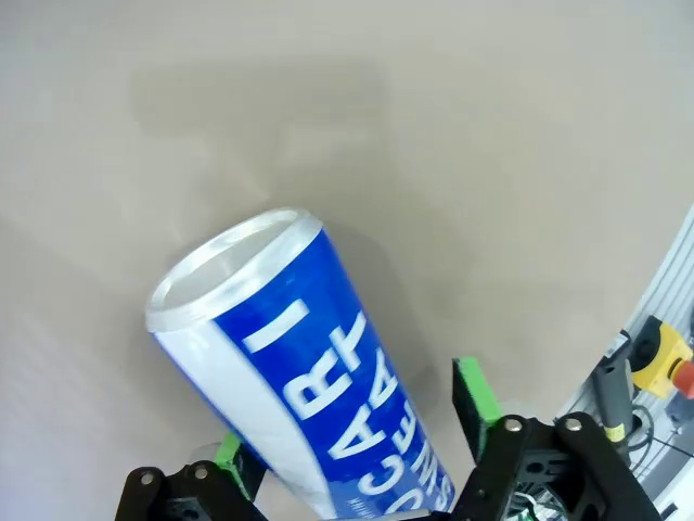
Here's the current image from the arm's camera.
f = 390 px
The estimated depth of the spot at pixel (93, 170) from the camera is 0.108 meters.
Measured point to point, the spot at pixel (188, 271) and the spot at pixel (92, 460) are 0.128 meters apart.
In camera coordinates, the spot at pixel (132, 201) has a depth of 0.115 meters.
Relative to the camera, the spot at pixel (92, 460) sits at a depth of 0.147 meters.
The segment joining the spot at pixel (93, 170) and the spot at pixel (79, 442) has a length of 0.125 meters.
